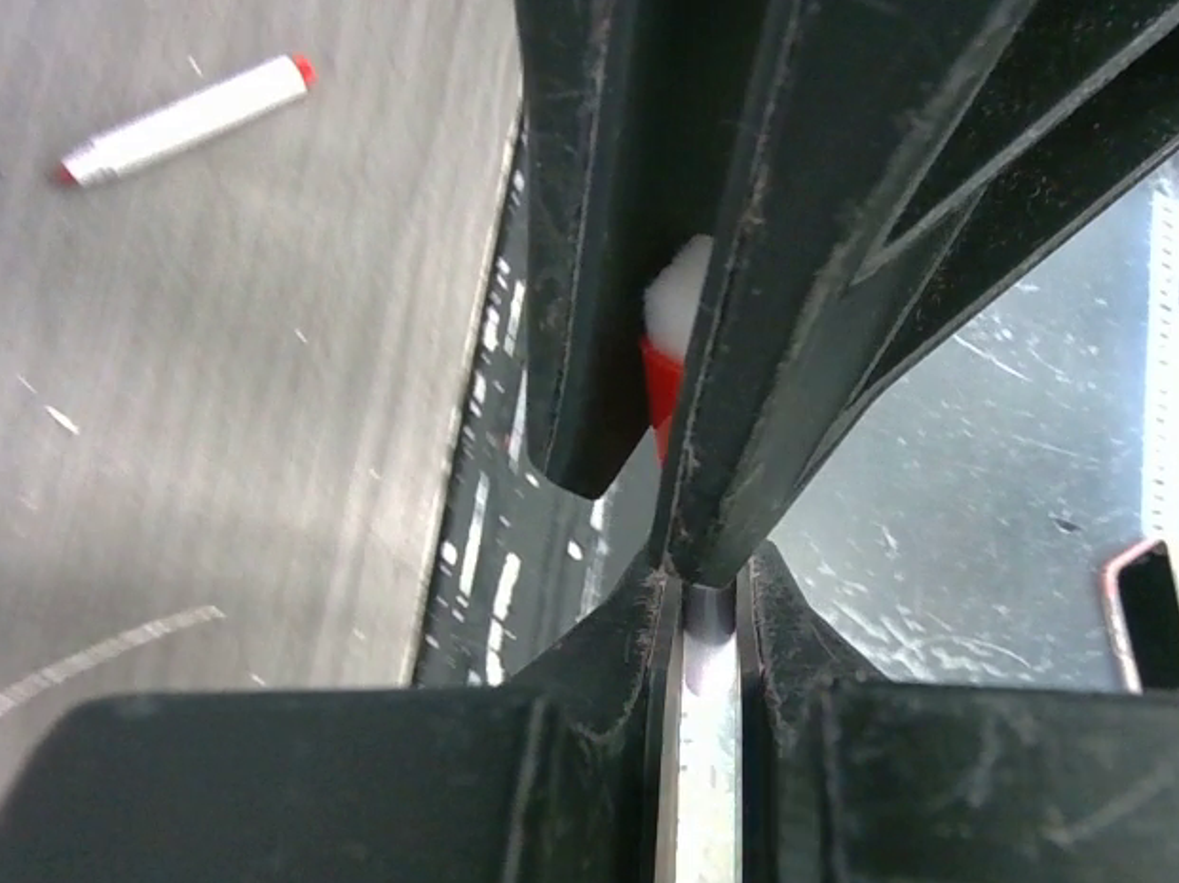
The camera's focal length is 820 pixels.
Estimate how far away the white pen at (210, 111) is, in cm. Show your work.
Actual size ≈ 8.5 cm
Edge pixels: (60, 178), (312, 67)
Apparent size = √((312 - 60)² + (178 - 67)²) = 275 px
Depth = focal length · actual size / apparent size = 820 · 8.5 / 275 = 25.3 cm
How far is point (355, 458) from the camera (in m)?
0.286
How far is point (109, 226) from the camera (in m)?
0.251
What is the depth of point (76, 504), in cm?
24.2
